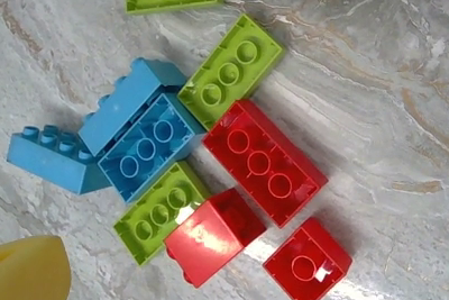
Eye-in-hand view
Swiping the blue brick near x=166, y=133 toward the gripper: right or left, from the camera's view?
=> right
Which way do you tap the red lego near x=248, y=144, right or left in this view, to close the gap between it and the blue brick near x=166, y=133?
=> left
